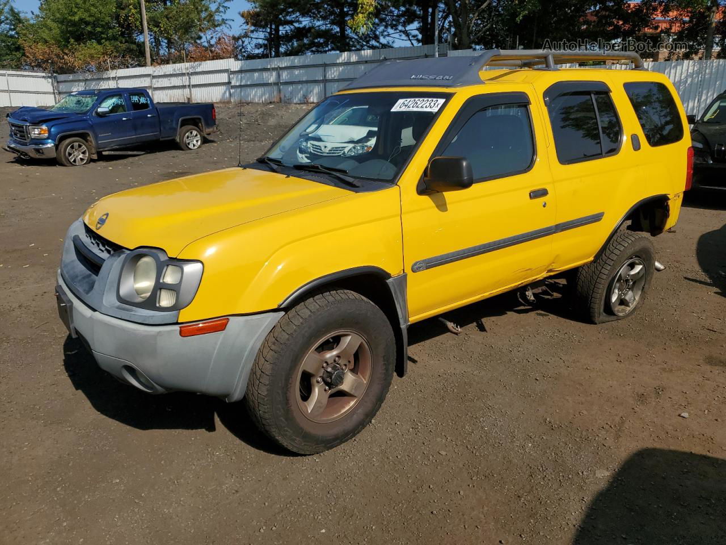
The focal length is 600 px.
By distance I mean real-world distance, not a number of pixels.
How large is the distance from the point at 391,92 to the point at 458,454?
7.86ft

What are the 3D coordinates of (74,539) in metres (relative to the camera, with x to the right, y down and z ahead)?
(-1.31, 1.21, 2.70)

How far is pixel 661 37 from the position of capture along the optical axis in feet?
81.5

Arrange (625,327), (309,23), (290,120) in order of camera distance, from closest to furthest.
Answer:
(625,327) < (290,120) < (309,23)

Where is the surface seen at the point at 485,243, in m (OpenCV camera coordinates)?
(0.79, -0.19, 3.84)

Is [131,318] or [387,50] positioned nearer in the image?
[131,318]

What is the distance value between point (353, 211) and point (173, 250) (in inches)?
37.8

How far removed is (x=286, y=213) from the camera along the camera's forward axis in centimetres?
310

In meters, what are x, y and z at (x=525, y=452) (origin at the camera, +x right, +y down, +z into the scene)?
(0.92, 1.02, 3.37)

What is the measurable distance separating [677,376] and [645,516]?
5.57ft

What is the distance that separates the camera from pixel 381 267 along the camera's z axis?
331 centimetres

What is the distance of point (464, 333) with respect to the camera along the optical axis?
496cm

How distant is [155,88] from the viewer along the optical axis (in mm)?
29000

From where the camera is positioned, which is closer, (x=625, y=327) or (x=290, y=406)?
(x=290, y=406)

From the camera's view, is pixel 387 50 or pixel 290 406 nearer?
pixel 290 406

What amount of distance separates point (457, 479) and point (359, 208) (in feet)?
5.02

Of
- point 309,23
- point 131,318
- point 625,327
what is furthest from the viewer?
point 309,23

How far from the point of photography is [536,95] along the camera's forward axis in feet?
13.6

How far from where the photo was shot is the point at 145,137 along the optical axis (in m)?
15.6

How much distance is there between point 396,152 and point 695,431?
2456 mm

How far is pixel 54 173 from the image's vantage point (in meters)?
13.3

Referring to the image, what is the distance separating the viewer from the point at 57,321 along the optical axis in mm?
5074

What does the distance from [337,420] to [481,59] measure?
2518mm
